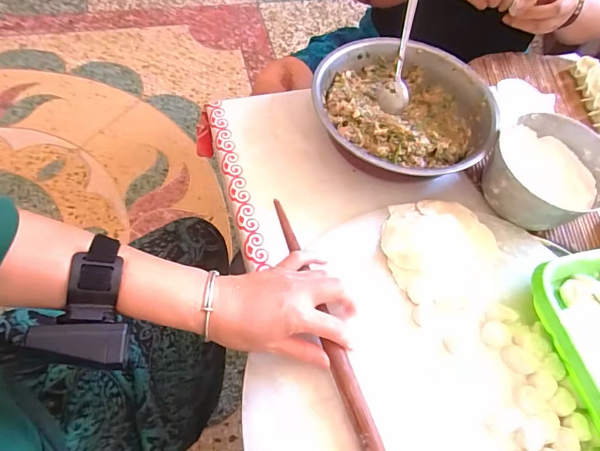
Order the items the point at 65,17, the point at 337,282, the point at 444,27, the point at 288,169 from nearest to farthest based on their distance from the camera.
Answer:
1. the point at 337,282
2. the point at 288,169
3. the point at 444,27
4. the point at 65,17

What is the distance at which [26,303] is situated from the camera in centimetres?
30.0

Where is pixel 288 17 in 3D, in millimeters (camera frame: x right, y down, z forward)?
(-54, -936, 1760)

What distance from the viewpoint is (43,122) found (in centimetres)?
127.5

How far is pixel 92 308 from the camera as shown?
0.309 m

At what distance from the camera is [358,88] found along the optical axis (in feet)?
1.912

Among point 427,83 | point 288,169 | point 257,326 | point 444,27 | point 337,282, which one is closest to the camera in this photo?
point 257,326

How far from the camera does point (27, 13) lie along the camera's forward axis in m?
1.525

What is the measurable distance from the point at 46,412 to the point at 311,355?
260mm

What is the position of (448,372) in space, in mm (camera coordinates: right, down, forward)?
(151, 150, 398)

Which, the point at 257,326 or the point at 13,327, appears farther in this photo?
the point at 13,327

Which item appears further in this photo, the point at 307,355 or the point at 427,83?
the point at 427,83

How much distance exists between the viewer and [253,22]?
1.684 m

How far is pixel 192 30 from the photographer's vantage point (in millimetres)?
1597

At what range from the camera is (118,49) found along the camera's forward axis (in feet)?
4.930

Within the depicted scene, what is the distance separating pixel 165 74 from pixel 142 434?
53.03 inches

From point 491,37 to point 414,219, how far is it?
655 mm

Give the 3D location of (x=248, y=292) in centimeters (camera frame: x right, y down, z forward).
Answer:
(-4.7, 6.1, 35.6)

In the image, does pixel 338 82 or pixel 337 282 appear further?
pixel 338 82

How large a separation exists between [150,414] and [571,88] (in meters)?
0.794

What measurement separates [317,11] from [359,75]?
1.401 m

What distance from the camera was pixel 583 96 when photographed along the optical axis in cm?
64.4

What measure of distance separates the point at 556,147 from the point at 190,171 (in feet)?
3.318
